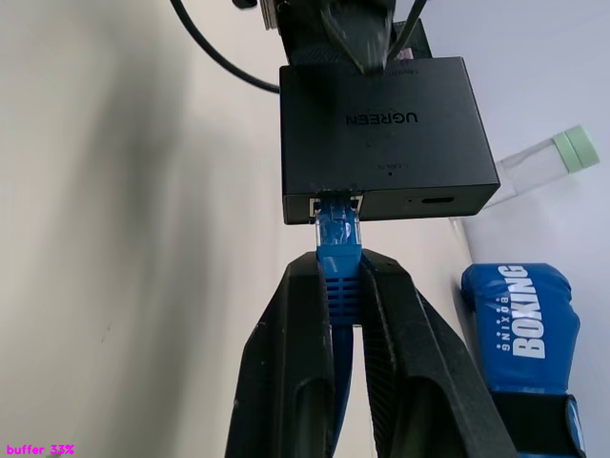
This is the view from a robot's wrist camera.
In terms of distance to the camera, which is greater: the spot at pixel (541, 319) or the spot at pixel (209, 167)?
spot at pixel (541, 319)
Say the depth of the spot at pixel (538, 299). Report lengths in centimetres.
62.5
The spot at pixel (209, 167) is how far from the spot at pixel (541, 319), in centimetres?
61.9
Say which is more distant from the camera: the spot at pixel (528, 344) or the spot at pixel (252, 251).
spot at pixel (528, 344)
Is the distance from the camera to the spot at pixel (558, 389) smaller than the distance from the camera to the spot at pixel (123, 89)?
No
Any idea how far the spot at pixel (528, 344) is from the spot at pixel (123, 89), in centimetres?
67.8
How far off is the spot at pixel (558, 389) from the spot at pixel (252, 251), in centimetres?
61.3
